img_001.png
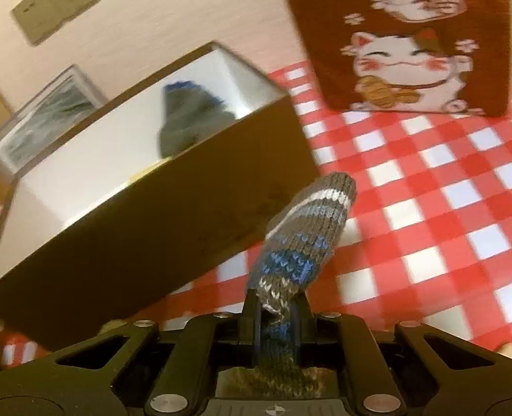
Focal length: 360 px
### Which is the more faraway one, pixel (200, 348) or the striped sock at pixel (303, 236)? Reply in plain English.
The striped sock at pixel (303, 236) is more distant.

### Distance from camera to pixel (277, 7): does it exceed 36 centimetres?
Yes.

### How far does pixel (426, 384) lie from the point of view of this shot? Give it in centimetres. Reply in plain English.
It's about 6.3 centimetres away.

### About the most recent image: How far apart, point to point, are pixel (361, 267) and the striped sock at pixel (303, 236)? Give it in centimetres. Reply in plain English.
Estimated: 15.7 centimetres.

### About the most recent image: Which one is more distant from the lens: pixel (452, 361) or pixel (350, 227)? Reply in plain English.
Pixel (350, 227) is farther.

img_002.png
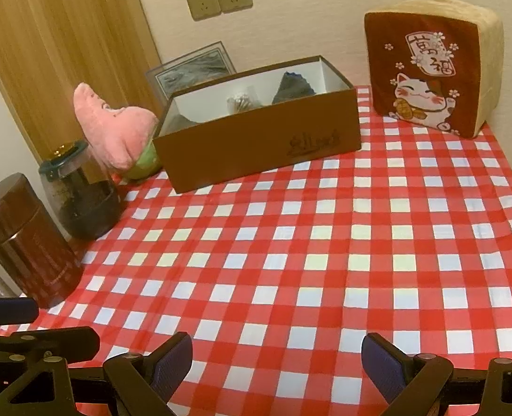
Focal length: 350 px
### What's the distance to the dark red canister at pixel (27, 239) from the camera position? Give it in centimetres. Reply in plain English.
42.5 centimetres from the camera.

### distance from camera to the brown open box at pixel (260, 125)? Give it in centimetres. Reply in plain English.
It's about 56.2 centimetres away.

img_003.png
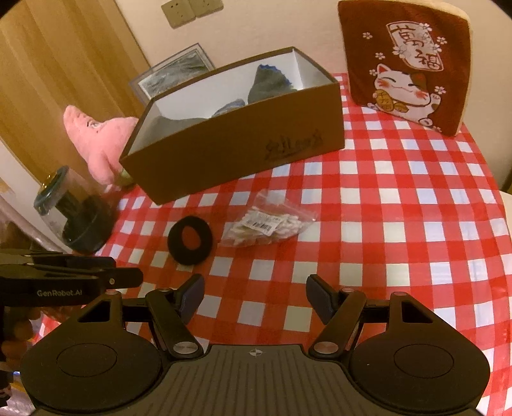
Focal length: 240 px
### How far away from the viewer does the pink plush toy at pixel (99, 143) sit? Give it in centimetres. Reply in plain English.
It's roughly 39.0 centimetres from the lens.

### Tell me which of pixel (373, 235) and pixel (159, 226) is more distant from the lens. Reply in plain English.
My answer is pixel (159, 226).

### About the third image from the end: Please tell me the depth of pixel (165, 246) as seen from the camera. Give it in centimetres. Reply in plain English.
Pixel (165, 246) sits about 30.3 centimetres away.

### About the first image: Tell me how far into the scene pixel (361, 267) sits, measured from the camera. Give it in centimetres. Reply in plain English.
27.6 centimetres.

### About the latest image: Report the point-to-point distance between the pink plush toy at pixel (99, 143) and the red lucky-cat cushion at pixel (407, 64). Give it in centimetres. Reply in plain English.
Best guess: 58.0 centimetres.

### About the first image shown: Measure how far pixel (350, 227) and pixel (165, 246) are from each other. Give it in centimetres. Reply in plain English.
It's about 15.9 centimetres.

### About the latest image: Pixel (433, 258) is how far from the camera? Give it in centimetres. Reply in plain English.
Around 21.8 centimetres.

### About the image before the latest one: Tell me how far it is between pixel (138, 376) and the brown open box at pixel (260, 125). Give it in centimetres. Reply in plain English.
~51.8 centimetres

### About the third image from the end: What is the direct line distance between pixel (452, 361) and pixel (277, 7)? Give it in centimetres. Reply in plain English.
Around 56.5 centimetres.

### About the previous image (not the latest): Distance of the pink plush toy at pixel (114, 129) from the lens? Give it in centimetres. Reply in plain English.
Approximately 64.1 centimetres.

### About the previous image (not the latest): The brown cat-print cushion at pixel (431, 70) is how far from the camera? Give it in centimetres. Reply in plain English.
Estimated at 53.7 centimetres.

